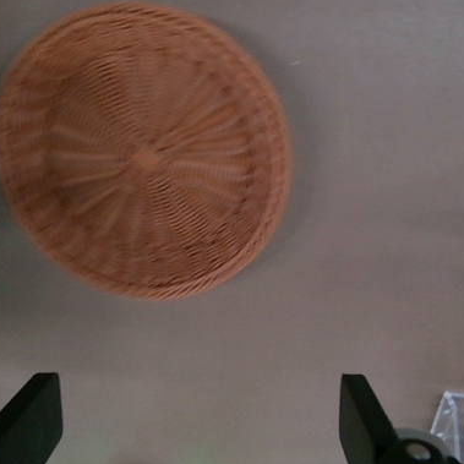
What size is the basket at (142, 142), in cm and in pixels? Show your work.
Actual size ≈ 28.8 cm
Edges: (47, 30), (239, 269)
Size in pixels = √((239 - 47)² + (269 - 30)²) = 307 px
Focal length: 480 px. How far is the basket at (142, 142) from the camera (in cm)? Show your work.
Depth = focal length × actual size / size in pixels = 480 × 28.8 / 307 = 45.0 cm
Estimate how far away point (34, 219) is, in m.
0.502
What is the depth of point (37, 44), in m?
0.427
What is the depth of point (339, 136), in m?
0.494
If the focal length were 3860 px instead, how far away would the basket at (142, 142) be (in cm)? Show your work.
Depth = focal length × actual size / size in pixels = 3860 × 28.8 / 307 = 362.1 cm
